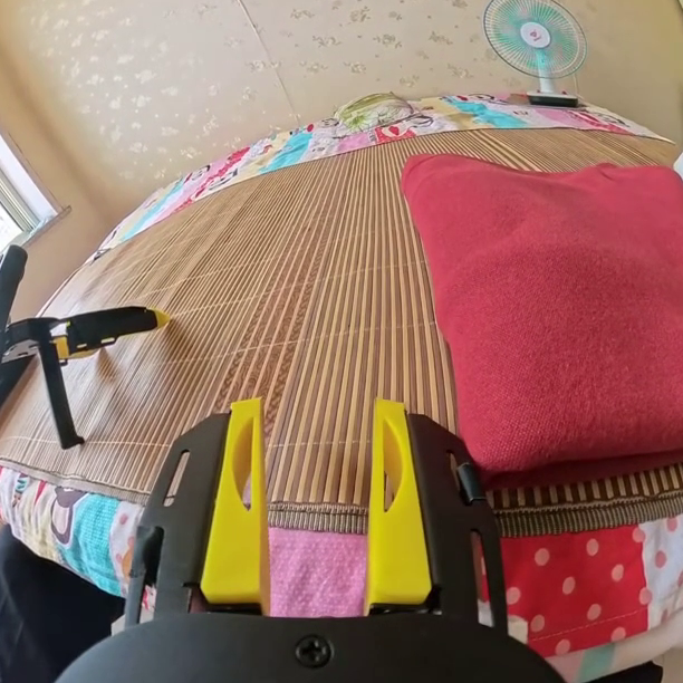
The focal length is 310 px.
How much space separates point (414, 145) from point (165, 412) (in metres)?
0.81

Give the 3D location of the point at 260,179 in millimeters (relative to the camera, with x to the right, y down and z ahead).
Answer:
(-226, -491, 864)

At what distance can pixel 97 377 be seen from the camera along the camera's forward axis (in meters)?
0.38

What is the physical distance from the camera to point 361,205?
50.0cm

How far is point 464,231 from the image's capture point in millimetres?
205

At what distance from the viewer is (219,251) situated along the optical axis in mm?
544

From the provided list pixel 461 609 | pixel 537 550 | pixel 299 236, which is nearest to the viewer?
pixel 461 609

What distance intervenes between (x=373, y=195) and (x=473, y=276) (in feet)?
1.33

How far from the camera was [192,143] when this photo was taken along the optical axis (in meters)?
1.57

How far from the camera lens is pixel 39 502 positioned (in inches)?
9.21

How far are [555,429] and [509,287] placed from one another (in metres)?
0.08

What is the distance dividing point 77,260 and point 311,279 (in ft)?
6.76

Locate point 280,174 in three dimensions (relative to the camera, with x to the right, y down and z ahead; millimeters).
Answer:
(-160, -481, 833)

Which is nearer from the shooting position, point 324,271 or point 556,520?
point 556,520

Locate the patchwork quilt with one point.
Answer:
(624, 578)

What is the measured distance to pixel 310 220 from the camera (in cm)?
51.1

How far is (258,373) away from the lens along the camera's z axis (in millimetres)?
276

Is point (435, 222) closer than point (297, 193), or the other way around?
point (435, 222)
